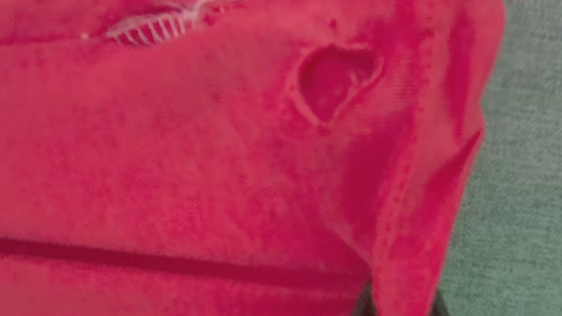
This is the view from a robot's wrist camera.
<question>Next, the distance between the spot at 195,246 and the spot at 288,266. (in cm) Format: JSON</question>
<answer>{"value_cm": 2.2}</answer>
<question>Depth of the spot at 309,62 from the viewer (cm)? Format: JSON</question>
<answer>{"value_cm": 10.3}</answer>
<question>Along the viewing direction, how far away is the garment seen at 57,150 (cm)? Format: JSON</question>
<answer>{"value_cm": 12.2}</answer>
